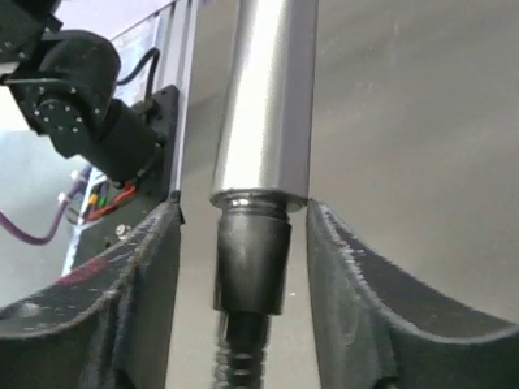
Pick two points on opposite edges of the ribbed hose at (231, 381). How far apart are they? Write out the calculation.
Physical span ≈ 1.2 cm
Opposite edges: (213, 380), (261, 385)
Apparent span = sqrt((261 - 213)^2 + (385 - 380)^2) = 48 px
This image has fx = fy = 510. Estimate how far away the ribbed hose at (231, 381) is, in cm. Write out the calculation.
Distance = focal length * physical span / apparent span = 510 * 1.2 / 48 = 12.8 cm
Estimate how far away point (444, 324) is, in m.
0.067
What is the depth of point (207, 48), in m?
0.588
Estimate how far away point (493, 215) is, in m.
0.281
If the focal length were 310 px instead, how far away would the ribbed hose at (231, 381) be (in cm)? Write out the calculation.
Distance = focal length * physical span / apparent span = 310 * 1.2 / 48 = 7.8 cm
